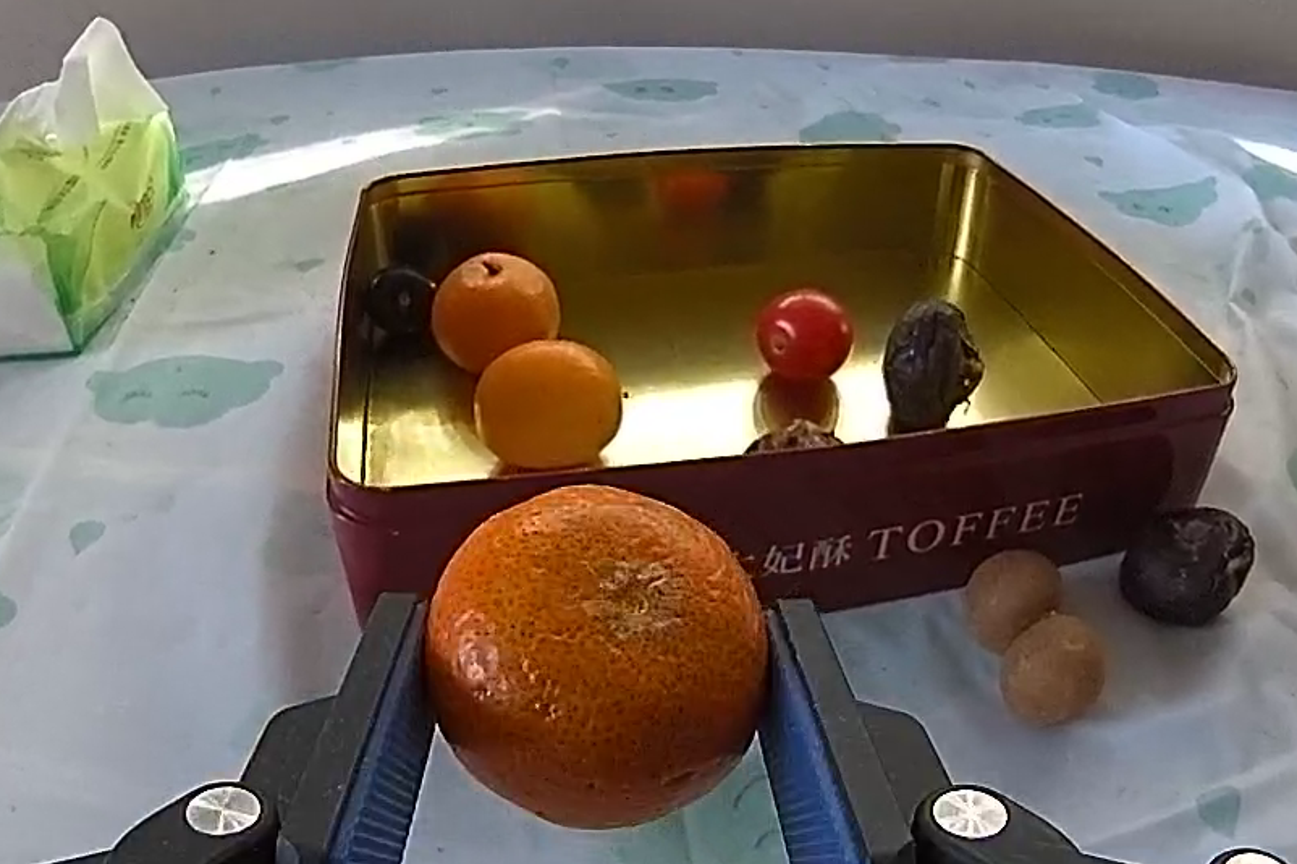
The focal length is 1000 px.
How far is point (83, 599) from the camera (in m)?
0.234
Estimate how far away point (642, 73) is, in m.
0.607
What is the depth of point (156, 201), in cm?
39.6
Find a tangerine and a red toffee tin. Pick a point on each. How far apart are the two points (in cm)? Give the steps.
Tangerine: pixel (595, 654), depth ≈ 10.1 cm
Red toffee tin: pixel (993, 531), depth ≈ 22.8 cm
Offset across the image ≈ 9.9 cm
Depth offset = 22.8 − 10.1 = 12.7 cm
Straight-line distance = √(offset across the image² + depth offset²) = √(9.9² + 12.7²) = 16.1 cm
